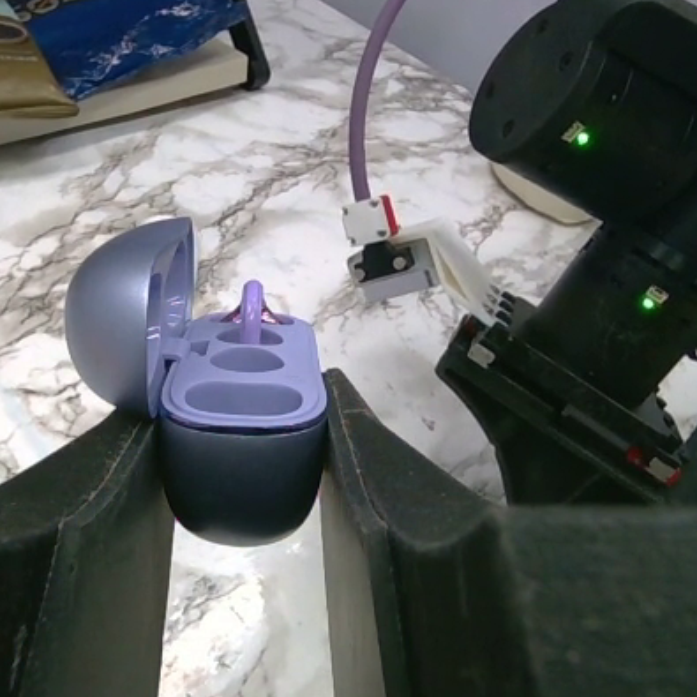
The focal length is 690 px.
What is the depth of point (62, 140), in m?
0.50
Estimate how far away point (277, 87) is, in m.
0.64
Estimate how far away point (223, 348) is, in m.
0.13
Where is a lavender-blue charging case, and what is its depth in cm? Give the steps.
Location: (237, 406)
Edges: (117, 237), (307, 514)
Size in the image = √((307 - 117)² + (514 - 237)²) = 336 px
Real size ≈ 5.4 cm
Distance from the camera = focal length · real size / size in the image = 690 · 5.4 / 336 = 11.1 cm
